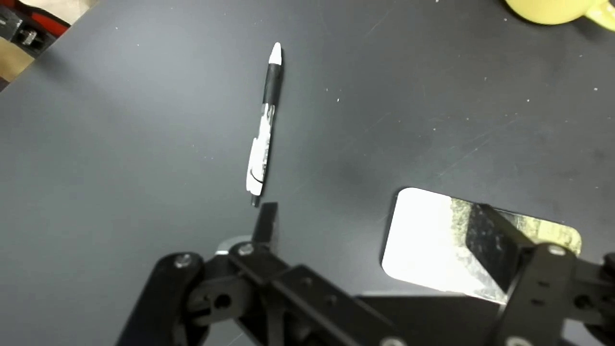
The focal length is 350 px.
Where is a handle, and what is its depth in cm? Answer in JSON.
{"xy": [601, 17], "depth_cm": 27.9}
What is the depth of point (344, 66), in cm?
30.5
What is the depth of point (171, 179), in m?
0.306
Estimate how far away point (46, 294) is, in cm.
30.5
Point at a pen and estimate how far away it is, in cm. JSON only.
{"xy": [259, 153], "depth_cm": 30.1}
